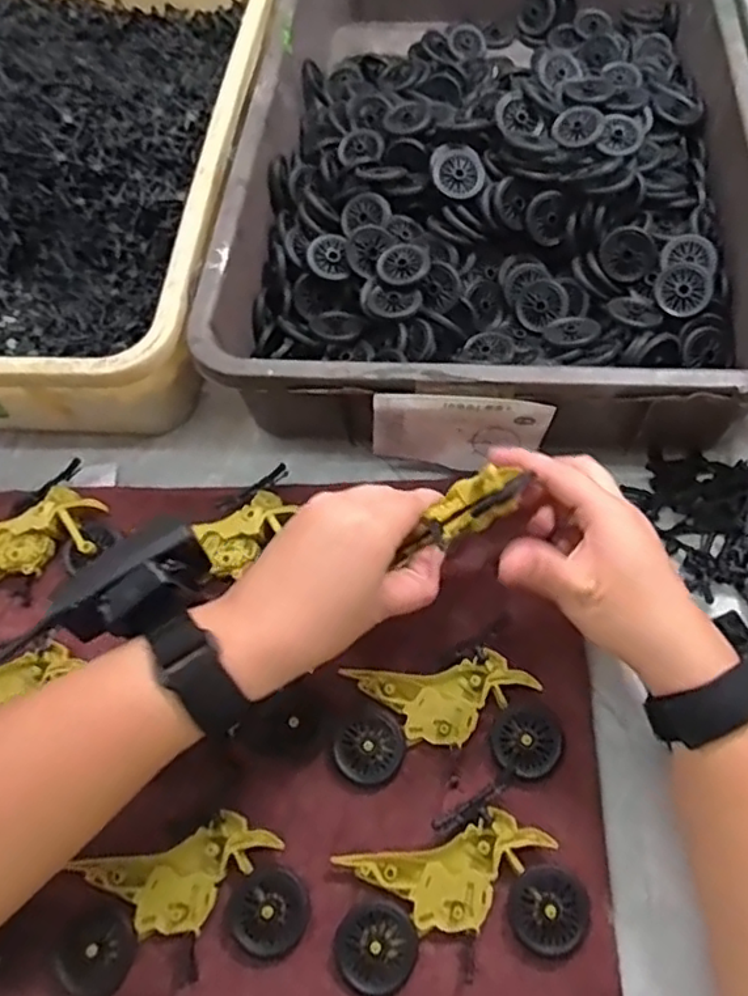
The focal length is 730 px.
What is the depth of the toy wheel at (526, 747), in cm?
39.2
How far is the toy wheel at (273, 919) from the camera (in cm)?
35.7
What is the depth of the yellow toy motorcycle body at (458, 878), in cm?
36.5
